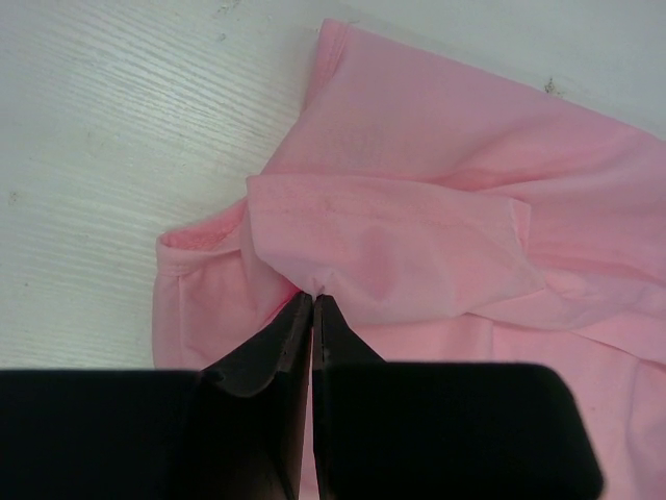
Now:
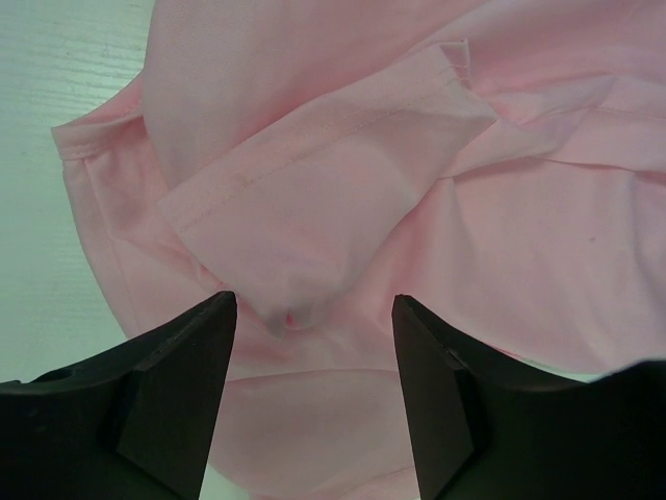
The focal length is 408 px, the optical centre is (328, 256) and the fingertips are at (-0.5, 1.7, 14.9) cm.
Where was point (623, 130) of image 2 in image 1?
[641, 324]
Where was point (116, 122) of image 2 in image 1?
[213, 253]
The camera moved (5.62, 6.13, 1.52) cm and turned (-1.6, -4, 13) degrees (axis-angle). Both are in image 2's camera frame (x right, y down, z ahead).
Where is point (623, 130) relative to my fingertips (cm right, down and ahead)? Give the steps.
Same point in image 1: (641, 324)
Lens distortion: small
Corrected for the turn = (641, 324) rotated by (1.6, 4, -13) degrees = (695, 237)
Disparity in y = 237 - 130 = 107 px
Pixels from centre = 237 - 256 = -19 px
Depth = (focal length × move down - pixels from centre × move ahead) / disparity = (408 × 6.13 - (-19) × 1.52) / 107 = (2501.04 - (-28.88)) / 107 = 2529.92 / 107 = 23.6 cm
Right of the camera ≈ 17.3 cm
Down from the camera ≈ -7.4 cm
Offset = (right, down, depth) - fingertips = (17.3, -7.4, 23.6) - (-0.5, 1.7, 14.9) = (17.8, -9.1, 8.7) cm
Between the fingers? no
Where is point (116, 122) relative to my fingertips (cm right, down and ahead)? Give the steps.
Same point in image 1: (213, 253)
Lens distortion: small
Corrected for the turn = (213, 253) rotated by (1.6, 4, -13) degrees = (244, 264)
Disparity in y = 264 - 122 = 142 px
Pixels from centre = 264 - 256 = 8 px
Depth = (focal length × move down - pixels from centre × move ahead) / disparity = (408 × 6.13 - 8 × 1.52) / 142 = (2501.04 - 12.16) / 142 = 2488.88 / 142 = 17.5 cm
Right of the camera ≈ -9.3 cm
Down from the camera ≈ -5.8 cm
Offset = (right, down, depth) - fingertips = (-9.3, -5.8, 17.5) - (-0.5, 1.7, 14.9) = (-8.8, -7.5, 2.6) cm
Between the fingers? no
